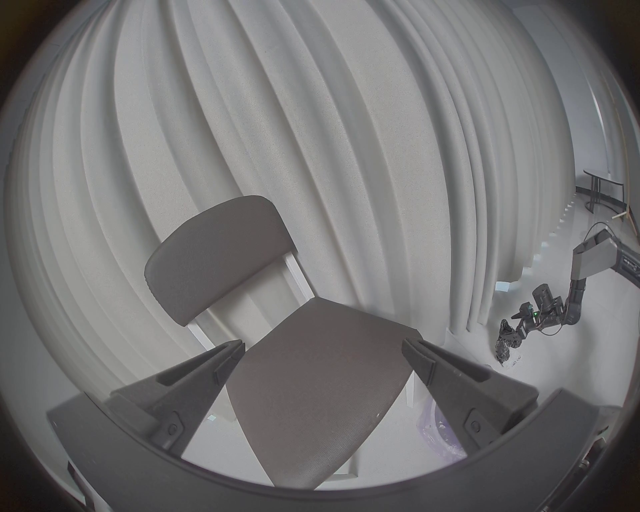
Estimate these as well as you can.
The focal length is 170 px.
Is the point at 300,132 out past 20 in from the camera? no
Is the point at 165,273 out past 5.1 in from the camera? yes
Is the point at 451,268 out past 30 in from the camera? no
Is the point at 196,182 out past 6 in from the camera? yes
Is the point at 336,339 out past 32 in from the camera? no
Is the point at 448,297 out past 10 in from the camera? yes
